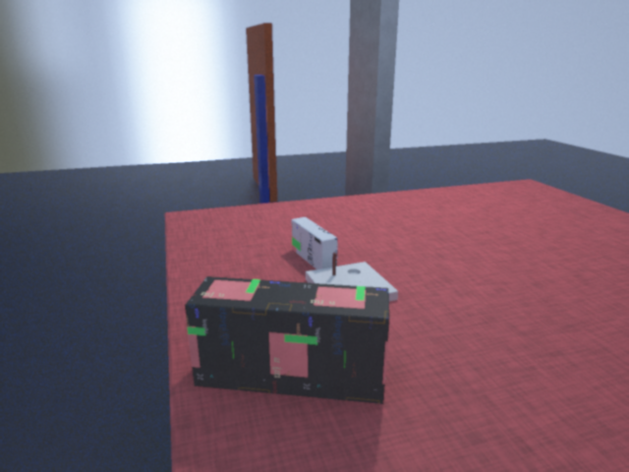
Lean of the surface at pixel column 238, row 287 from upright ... 90 deg
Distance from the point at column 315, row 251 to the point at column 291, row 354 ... 0.202 m
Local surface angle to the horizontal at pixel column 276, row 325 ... 90 deg
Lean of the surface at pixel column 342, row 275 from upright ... 89 deg
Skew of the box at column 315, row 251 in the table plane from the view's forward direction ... 28 deg
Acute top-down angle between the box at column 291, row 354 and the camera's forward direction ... 82 deg
